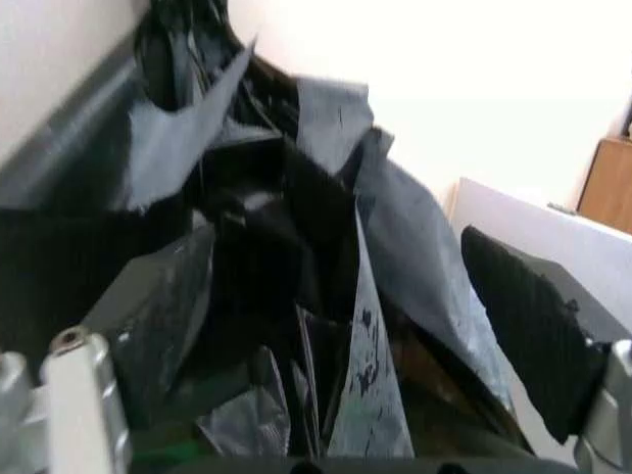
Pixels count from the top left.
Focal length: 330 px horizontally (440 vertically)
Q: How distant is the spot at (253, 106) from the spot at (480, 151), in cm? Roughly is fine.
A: 63 cm
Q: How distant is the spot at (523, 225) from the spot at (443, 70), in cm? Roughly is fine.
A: 26 cm
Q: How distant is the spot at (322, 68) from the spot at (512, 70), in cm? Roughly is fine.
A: 56 cm
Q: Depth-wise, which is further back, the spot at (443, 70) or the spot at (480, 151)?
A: The spot at (480, 151)
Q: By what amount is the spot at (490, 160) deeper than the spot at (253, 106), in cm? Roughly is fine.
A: 51 cm
